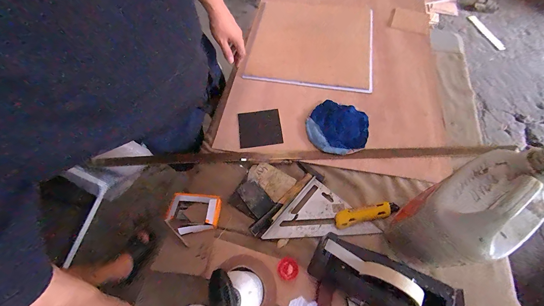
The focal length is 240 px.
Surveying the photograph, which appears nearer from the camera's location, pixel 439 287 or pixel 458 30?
pixel 439 287

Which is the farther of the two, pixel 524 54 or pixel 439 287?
pixel 524 54

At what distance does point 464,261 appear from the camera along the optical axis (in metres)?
0.330

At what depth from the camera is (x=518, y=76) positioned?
1630 millimetres

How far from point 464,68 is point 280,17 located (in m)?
0.599

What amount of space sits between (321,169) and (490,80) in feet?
6.128

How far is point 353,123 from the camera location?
24.35 inches

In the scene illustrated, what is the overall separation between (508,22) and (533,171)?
2.461 m

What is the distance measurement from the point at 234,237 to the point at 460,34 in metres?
2.372

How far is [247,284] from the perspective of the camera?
13.12 inches

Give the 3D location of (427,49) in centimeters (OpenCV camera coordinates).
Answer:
(47.1, -31.6, 72.6)

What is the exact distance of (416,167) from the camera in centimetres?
56.8

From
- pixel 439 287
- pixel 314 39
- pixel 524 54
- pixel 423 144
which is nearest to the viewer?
pixel 439 287

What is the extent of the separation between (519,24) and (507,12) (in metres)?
0.149

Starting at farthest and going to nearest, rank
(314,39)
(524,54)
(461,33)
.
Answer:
1. (461,33)
2. (524,54)
3. (314,39)

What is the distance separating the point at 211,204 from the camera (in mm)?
514

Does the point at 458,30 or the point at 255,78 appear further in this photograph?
the point at 458,30

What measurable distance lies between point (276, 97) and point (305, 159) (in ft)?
0.687

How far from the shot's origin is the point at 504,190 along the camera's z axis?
0.322 m

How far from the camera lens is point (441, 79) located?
2.292 feet

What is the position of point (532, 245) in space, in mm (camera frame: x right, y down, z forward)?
(1208, 428, 1108)

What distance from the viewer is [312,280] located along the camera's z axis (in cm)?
45.7

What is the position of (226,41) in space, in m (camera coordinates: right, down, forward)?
(-0.110, -0.267, 0.573)
